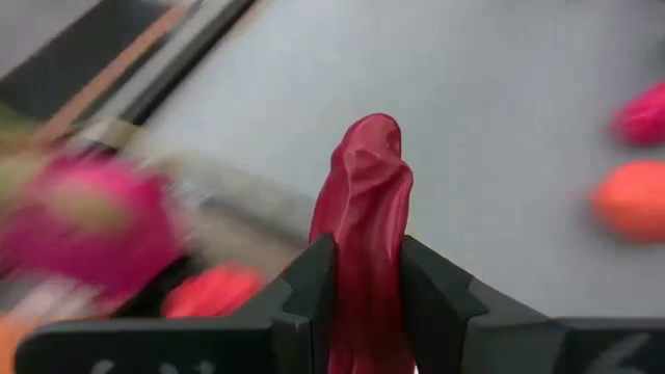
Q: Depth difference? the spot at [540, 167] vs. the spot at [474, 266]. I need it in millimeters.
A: That's about 58 mm.
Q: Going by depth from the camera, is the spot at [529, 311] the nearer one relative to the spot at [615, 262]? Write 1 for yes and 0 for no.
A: 1
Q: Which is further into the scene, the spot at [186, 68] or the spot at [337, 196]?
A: The spot at [186, 68] sits farther back.
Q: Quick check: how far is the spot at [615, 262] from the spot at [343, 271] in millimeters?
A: My estimate is 362 mm.
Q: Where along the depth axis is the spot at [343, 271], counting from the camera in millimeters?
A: About 93 mm from the camera.
